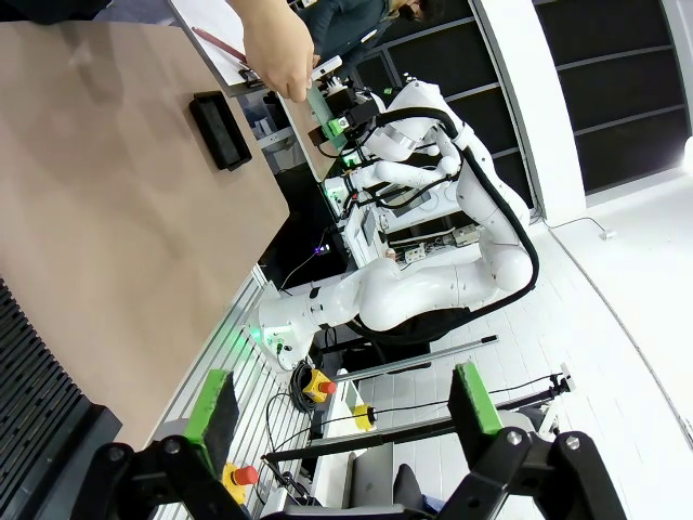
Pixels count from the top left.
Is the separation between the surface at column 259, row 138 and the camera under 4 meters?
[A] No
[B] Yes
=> [B] Yes
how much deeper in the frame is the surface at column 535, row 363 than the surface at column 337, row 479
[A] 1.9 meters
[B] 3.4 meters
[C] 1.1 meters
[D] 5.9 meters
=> [A] 1.9 meters
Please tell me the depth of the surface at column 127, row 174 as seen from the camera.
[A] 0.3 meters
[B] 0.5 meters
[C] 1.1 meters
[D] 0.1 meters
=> [B] 0.5 meters
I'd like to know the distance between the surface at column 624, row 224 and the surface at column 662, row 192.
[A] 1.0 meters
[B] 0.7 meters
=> [A] 1.0 meters
